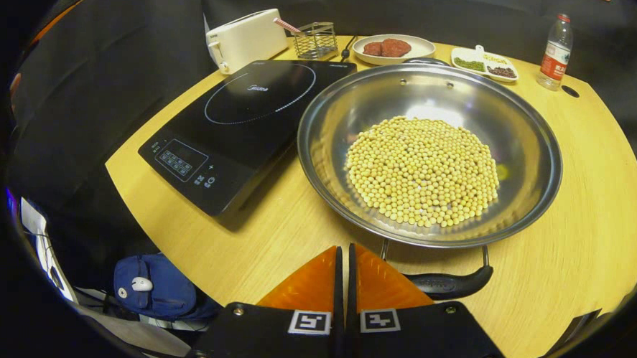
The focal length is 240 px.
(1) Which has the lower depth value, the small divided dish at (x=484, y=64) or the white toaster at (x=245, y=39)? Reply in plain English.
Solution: That's the small divided dish.
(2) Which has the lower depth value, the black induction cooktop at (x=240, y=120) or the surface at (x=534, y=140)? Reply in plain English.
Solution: That's the surface at (x=534, y=140).
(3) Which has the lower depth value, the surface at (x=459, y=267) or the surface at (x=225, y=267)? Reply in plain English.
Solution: That's the surface at (x=459, y=267).
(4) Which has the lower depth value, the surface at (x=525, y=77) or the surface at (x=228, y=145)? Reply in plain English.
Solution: That's the surface at (x=228, y=145).
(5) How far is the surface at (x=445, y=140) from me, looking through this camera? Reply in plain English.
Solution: It's about 253 mm away.
